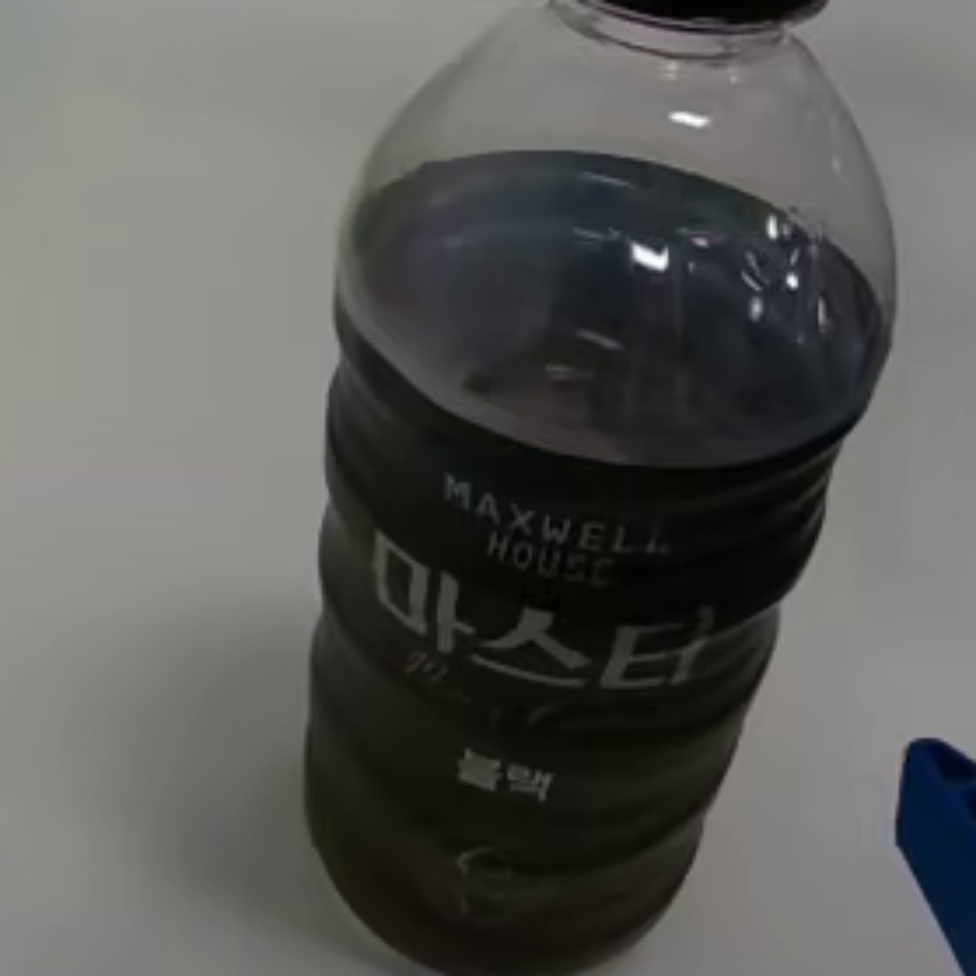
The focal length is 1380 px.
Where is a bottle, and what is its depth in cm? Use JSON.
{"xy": [603, 435], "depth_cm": 14.9}
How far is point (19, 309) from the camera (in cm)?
35.5
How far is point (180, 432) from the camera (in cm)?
32.1
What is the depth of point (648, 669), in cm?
17.1
